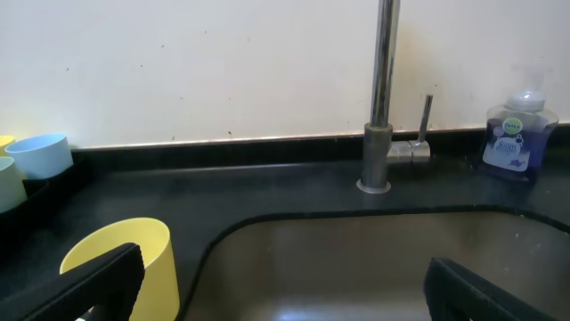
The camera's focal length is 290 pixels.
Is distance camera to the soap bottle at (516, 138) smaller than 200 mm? nope
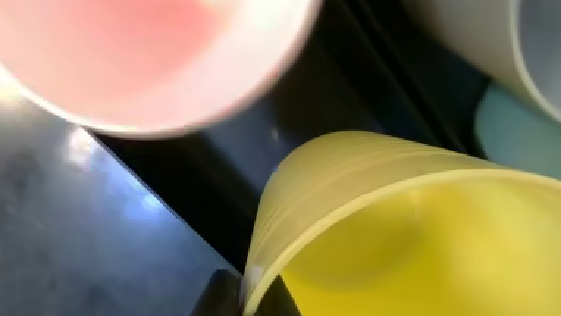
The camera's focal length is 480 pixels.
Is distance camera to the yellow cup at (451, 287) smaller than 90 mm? nope
